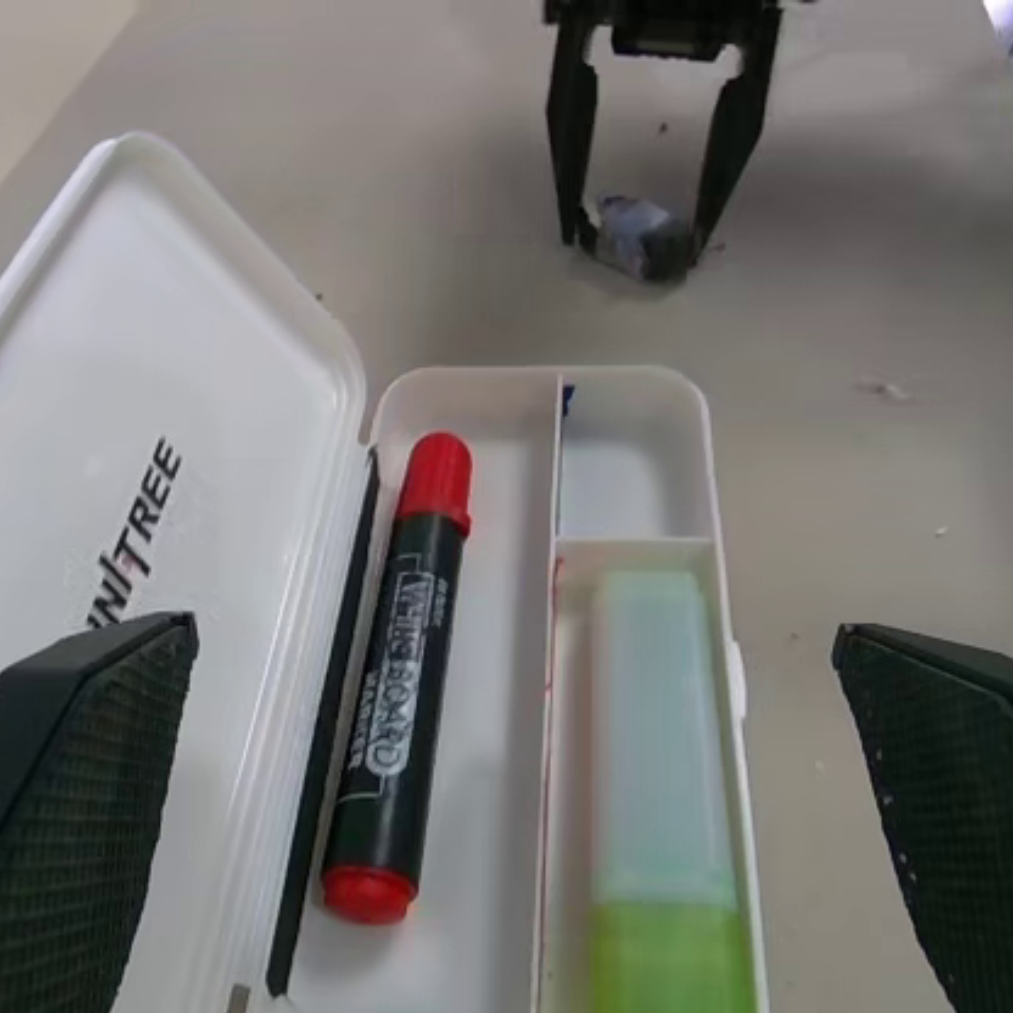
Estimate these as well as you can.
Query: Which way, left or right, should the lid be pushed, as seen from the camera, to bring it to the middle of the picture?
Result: Right
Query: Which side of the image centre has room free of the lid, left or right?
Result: Right
